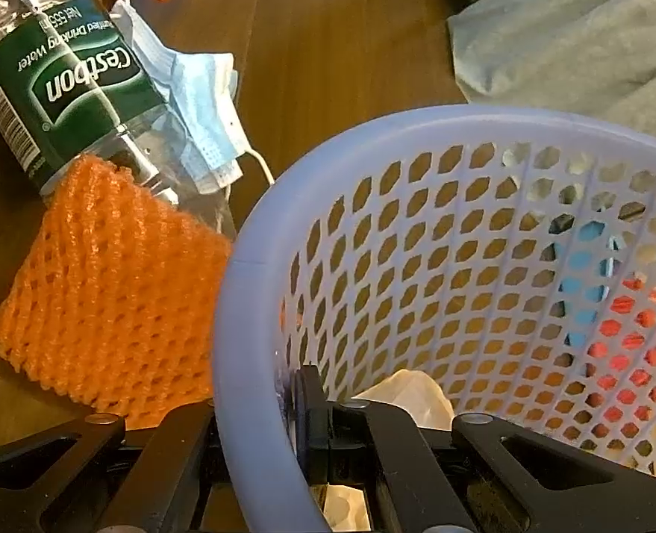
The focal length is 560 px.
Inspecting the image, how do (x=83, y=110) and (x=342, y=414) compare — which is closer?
(x=342, y=414)

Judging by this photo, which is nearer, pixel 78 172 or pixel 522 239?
pixel 78 172

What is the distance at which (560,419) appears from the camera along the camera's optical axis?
23.8 centimetres

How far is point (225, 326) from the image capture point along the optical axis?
98mm

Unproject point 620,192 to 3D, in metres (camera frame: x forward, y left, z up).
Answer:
(0.184, -0.108, 0.026)

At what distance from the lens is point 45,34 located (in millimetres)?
162

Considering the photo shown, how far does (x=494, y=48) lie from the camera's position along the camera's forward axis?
67.0cm

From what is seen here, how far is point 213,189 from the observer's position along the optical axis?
0.230 m

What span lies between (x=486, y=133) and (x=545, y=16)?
56.5 cm

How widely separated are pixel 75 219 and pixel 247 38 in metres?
0.246

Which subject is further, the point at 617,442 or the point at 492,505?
the point at 617,442

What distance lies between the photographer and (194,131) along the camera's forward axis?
22.5 centimetres

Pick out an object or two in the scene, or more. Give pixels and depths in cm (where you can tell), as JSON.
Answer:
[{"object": "face mask", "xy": [202, 88], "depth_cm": 23.4}, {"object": "orange foam net", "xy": [113, 303]}, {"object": "clear bottle", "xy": [63, 64]}, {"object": "lilac mesh basket", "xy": [435, 132]}]

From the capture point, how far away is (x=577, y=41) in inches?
24.11

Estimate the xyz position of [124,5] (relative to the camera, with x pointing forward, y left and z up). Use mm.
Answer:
(251, 103, 134)

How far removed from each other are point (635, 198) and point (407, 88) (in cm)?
39.0

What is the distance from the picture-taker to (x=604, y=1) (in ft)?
1.914

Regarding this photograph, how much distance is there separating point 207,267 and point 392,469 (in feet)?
0.333
